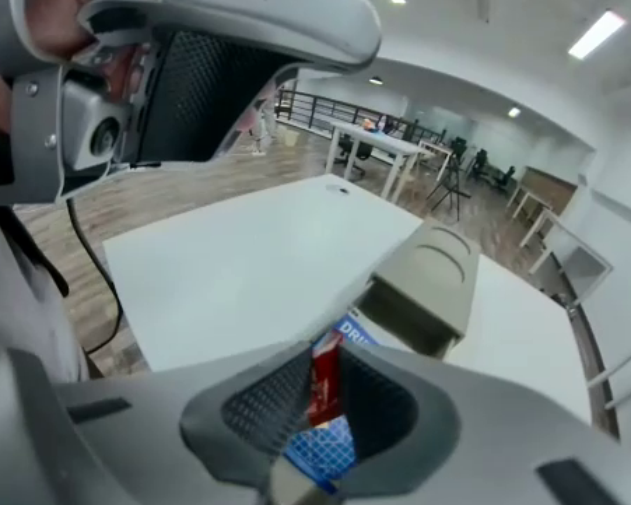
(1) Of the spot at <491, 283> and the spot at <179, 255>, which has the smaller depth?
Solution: the spot at <179, 255>
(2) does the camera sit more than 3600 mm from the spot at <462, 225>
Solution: no
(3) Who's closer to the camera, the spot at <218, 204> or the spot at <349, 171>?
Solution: the spot at <218, 204>
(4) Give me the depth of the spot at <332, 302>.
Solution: about 265 mm
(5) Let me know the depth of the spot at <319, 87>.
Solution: about 4724 mm
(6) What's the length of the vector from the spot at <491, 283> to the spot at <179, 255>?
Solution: about 567 mm
